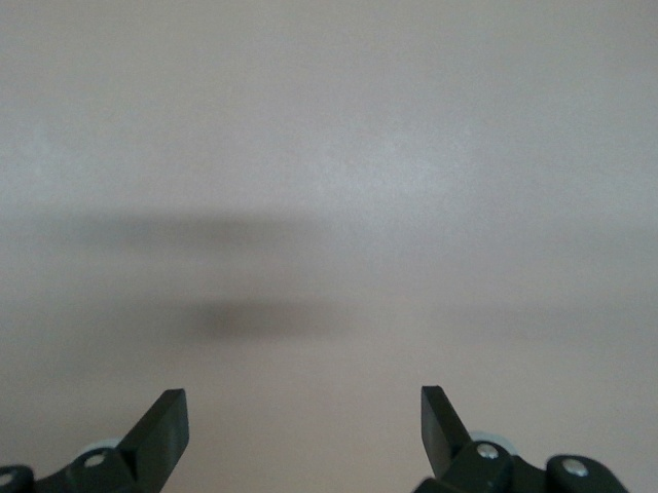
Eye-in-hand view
Q1. How far is the point at (572, 144) from the point at (452, 147)?
[a] 2.4cm [b] 11.3cm [c] 24.7cm [d] 5.2cm
A1. b

Q2. How far does the point at (452, 147) lie from the point of view of this shot?
[a] 53.3cm [b] 24.2cm [c] 35.9cm
A2. c

Q3. Given the point at (236, 127) and the point at (617, 452), return the one closer to the camera.
[a] the point at (617, 452) [b] the point at (236, 127)
A3. b

Q4. depth from camera for the point at (306, 26)
[a] 22.3cm [b] 33.8cm
A4. b

Q5. Give the depth of the point at (488, 203) relative to the camera.
[a] 36.8cm [b] 16.7cm [c] 24.8cm
A5. a

